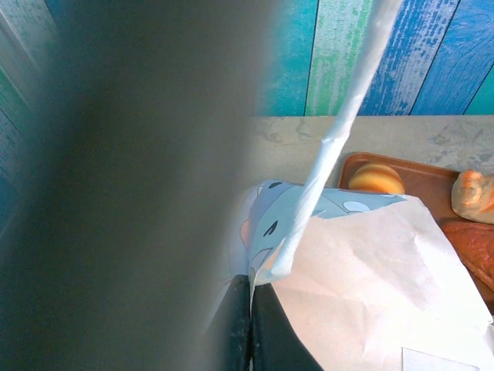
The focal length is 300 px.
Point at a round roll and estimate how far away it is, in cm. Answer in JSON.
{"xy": [378, 178], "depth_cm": 37.7}
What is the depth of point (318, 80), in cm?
50.0
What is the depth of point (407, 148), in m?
0.475
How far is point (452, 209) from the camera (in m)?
0.391
